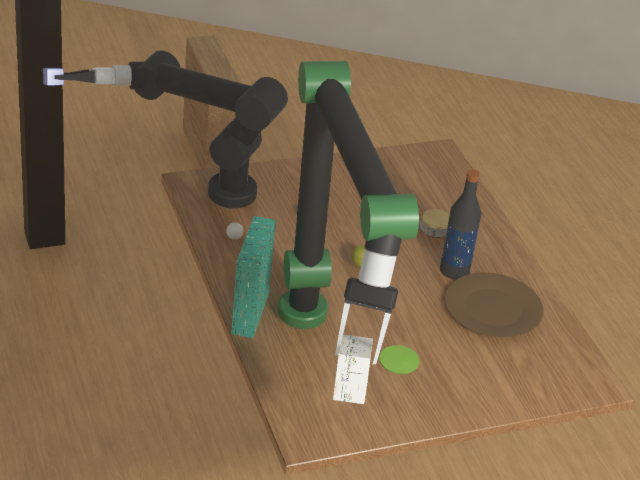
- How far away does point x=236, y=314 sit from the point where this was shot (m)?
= 3.36
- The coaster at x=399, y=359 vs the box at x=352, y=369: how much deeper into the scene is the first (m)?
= 0.55
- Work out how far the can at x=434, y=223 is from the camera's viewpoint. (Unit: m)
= 3.75
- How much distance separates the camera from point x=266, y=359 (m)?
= 3.34
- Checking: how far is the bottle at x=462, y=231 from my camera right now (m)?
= 3.54
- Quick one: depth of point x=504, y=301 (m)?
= 3.58
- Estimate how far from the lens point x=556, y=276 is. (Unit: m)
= 5.19
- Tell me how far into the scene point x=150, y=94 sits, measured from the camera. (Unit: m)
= 3.93
